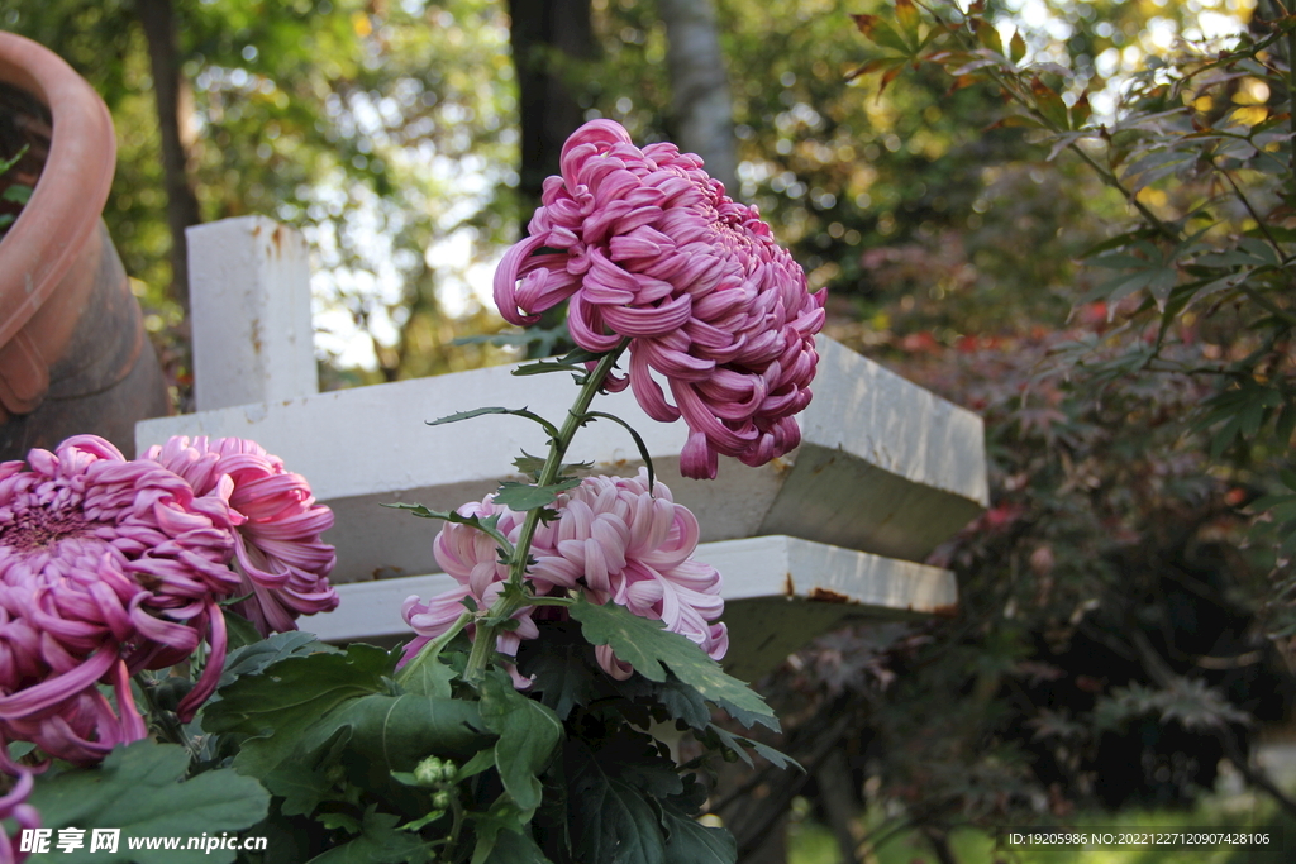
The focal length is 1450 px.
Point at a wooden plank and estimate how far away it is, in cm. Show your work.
Location: (810, 493)
Edge pixels: (137, 435), (978, 468)
Span in the image = √((978 − 137)² + (468 − 435)²) = 842 px
Physical span ≈ 47.5 cm
Distance from the camera = focal length × physical span ÷ span in the image = 1450 × 47.5 ÷ 842 = 81.8 cm
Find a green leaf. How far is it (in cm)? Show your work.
Location: (671, 655)
Edge pixels: (573, 604), (777, 722)
Span in the image = √((777 − 573)² + (722 − 604)²) = 236 px
Physical span ≈ 8.7 cm
Distance from the camera = focal length × physical span ÷ span in the image = 1450 × 8.7 ÷ 236 = 53.5 cm
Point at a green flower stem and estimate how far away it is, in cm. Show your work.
Location: (534, 521)
Edge pixels: (470, 682), (625, 339)
Span in the image = √((625 − 470)² + (682 − 339)²) = 376 px
Physical span ≈ 14.7 cm
Distance from the camera = focal length × physical span ÷ span in the image = 1450 × 14.7 ÷ 376 = 56.7 cm
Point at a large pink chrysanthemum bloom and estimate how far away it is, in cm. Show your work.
Location: (671, 291)
Edge pixels: (562, 149), (799, 442)
Span in the image = √((799 − 562)² + (442 − 149)²) = 377 px
Physical span ≈ 14.2 cm
Distance from the camera = focal length × physical span ÷ span in the image = 1450 × 14.2 ÷ 377 = 54.6 cm
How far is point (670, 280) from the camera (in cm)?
53.6
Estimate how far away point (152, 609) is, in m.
0.523
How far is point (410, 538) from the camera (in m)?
0.812
